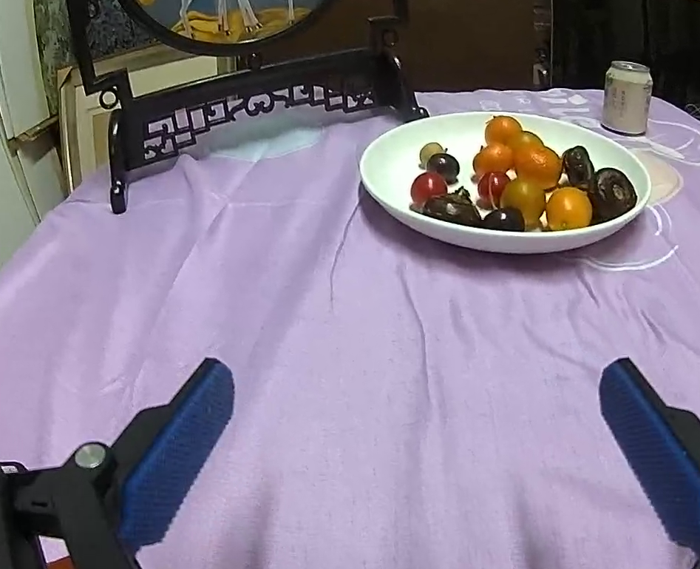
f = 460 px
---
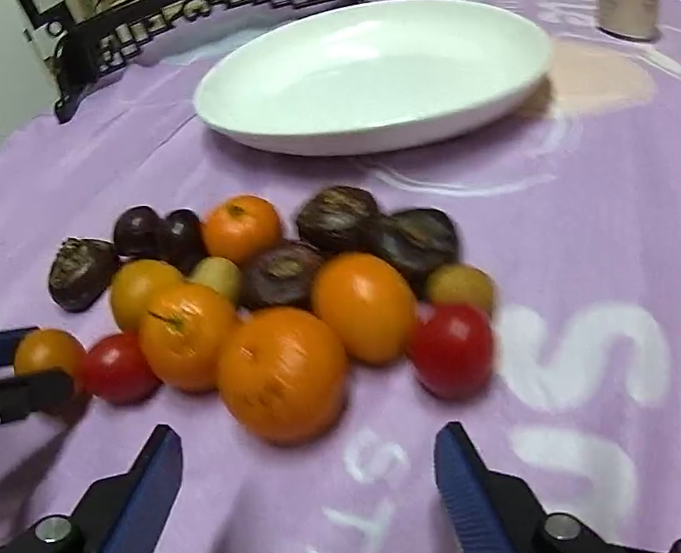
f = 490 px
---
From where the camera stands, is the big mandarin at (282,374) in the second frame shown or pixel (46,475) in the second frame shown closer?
the big mandarin at (282,374) in the second frame shown
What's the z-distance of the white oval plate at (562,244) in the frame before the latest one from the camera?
27.4 centimetres
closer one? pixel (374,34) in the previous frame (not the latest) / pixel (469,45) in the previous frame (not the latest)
pixel (374,34) in the previous frame (not the latest)
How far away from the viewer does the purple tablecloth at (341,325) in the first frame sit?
27.5 centimetres
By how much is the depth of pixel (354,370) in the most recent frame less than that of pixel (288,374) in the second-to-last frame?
6.9 centimetres
